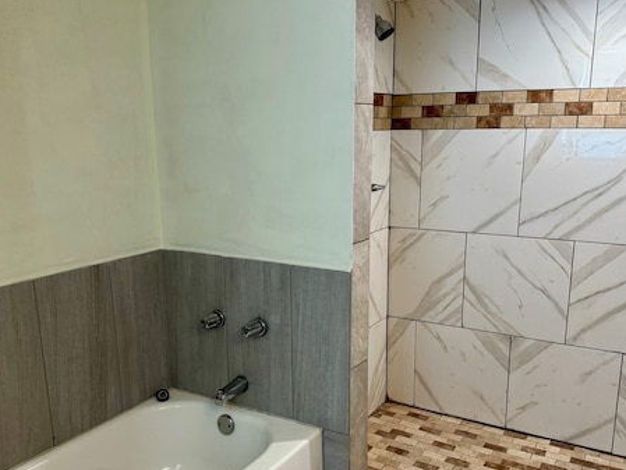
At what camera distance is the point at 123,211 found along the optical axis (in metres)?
2.39

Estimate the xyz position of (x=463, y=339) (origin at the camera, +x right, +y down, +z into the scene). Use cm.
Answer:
(73, 51, 295)

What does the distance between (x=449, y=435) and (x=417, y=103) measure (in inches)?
61.6

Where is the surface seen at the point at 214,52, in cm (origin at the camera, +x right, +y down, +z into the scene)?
(-36, -67, 233)

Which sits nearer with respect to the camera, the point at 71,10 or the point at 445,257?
the point at 71,10

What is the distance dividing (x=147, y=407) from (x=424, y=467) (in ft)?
3.87

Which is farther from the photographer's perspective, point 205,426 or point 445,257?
point 445,257

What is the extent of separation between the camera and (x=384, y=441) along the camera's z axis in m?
2.77

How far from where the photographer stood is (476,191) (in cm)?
282

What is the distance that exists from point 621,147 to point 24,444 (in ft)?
8.18

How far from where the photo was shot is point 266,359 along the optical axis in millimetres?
2376

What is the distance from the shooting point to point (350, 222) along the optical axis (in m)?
2.15

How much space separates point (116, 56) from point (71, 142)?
1.28ft

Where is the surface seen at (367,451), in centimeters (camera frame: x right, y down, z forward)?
(22, 89, 246)

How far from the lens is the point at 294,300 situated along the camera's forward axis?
7.46 ft

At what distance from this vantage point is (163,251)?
2.57 meters

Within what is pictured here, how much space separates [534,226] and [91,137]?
6.09 feet

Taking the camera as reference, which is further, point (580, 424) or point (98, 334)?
point (580, 424)

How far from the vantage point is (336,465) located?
89.6 inches

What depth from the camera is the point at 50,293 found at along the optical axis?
210cm

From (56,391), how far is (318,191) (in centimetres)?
115
